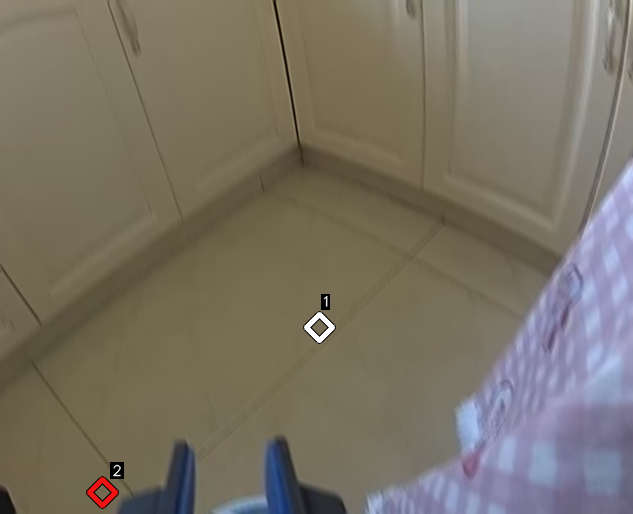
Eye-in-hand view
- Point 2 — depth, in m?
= 0.709
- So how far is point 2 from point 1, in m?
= 0.536
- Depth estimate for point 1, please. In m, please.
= 0.973
